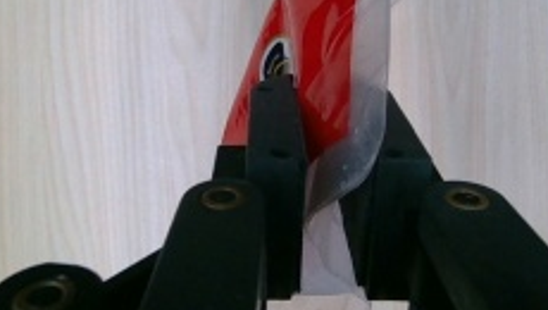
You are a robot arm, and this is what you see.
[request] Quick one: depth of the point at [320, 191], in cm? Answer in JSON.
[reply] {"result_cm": 9.4}
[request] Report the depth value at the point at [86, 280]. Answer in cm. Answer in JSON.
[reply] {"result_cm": 6.4}
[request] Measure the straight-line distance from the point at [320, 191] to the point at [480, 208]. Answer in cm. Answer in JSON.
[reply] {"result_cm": 2.9}
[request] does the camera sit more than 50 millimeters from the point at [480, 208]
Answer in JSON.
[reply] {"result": true}
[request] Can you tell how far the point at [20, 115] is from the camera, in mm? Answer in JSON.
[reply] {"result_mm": 412}
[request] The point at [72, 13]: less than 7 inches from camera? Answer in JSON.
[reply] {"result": false}
